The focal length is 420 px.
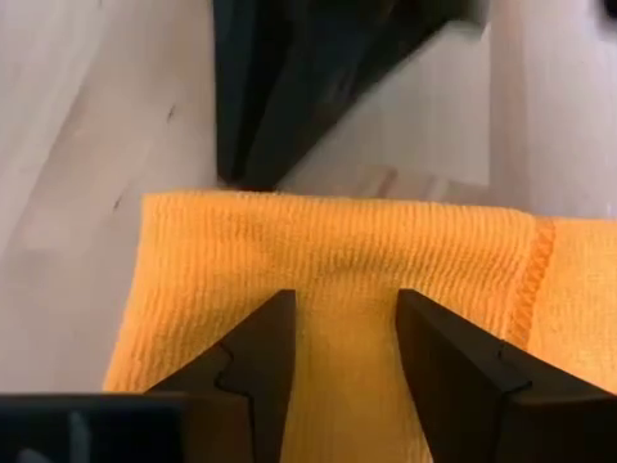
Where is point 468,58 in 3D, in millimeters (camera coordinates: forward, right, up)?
(160, 62, 67)

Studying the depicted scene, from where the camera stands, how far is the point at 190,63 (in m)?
0.146

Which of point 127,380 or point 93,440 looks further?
point 127,380

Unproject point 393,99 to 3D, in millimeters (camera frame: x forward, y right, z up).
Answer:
(150, 31, 47)

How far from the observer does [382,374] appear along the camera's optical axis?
0.369ft

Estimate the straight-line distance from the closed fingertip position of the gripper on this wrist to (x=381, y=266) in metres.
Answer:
0.016

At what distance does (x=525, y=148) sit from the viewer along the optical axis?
0.148 m

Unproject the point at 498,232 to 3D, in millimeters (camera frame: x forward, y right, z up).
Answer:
(120, 55, 0)

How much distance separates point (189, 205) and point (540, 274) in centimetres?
10.5

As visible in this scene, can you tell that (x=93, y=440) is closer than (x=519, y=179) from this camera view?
Yes

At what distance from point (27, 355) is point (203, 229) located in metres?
0.056

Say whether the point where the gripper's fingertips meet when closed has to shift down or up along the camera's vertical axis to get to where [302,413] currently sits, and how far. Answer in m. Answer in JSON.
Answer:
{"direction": "down", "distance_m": 0.028}

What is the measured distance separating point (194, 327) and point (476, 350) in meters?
0.070

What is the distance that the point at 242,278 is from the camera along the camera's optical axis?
11.5 cm

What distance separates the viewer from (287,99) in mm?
113

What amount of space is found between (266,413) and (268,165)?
74 millimetres

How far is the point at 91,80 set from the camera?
0.459 feet

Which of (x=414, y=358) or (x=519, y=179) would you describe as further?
(x=519, y=179)

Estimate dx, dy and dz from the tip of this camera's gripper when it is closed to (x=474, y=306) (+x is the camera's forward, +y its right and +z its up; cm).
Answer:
(1.1, 3.6, -0.3)

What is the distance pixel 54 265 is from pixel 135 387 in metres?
0.043

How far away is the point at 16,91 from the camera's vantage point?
0.136m

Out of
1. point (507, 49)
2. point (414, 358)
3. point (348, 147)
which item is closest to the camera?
point (414, 358)

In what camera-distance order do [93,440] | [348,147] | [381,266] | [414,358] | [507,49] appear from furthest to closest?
[507,49], [348,147], [381,266], [414,358], [93,440]

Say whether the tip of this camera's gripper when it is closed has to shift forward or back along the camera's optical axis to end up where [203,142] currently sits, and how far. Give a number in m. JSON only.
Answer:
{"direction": "forward", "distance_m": 0.027}

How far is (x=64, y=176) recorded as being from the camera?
0.418 ft

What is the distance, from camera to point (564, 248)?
0.126 m

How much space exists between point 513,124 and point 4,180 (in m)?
0.170
